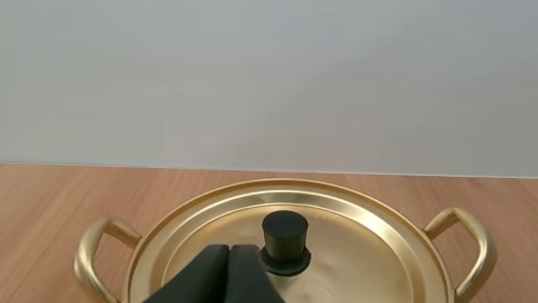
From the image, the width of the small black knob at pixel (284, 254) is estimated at 2.0 cm.
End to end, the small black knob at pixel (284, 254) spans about 3.3 cm.
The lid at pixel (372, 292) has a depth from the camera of 21.7 cm.
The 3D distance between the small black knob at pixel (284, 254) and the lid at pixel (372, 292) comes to 4.9 cm.
